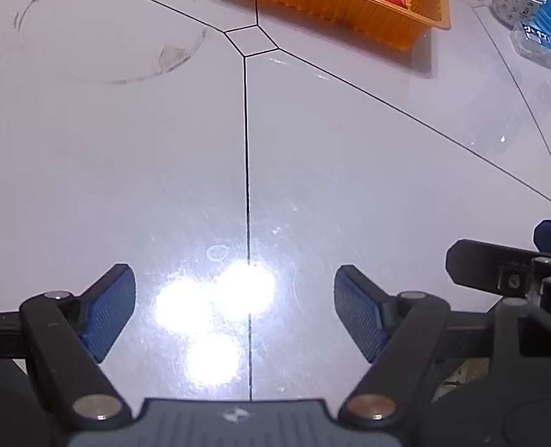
Query: What's the as-the-crow-flies distance from the point at x=204, y=292 to the point at x=272, y=216, in mm? A rough figure will do.
Result: About 87 mm
Query: What's the as-the-crow-flies distance from the point at x=471, y=318 to the point at x=5, y=100, in mm? A rough figure will do.
Result: About 426 mm
Query: What's the as-the-crow-flies distance from the point at x=462, y=218 to the point at x=321, y=56, in mm? A rough figure will do.
Result: About 237 mm
Query: please estimate depth for the point at x=535, y=149
(in mm) A rough figure will do.
Result: About 513 mm
Query: How far is the point at x=272, y=216 from me, looking through this camera, in mm? A rough figure will do.
Result: About 382 mm
Query: Next: the point at x=5, y=100 or the point at x=471, y=318, which is closer to the camera?
Result: The point at x=471, y=318
Query: Is the point at x=462, y=218 located more distant from the camera compared to the point at x=204, y=292? Answer yes or no.
Result: Yes
Query: Quick one: depth of the point at x=321, y=56, in mm? A rough figure will do.
Result: About 502 mm
